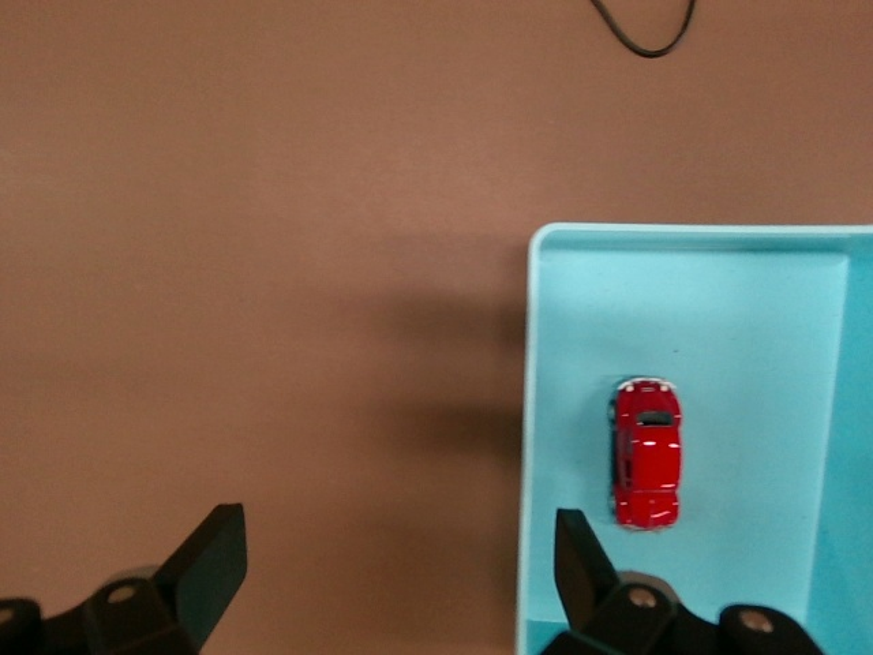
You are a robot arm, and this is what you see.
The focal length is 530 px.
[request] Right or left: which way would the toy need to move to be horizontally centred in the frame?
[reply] Left
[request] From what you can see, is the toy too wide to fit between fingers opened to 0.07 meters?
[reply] Nope
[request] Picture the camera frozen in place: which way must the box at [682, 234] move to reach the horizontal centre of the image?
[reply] Left
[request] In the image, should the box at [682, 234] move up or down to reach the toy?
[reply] Down
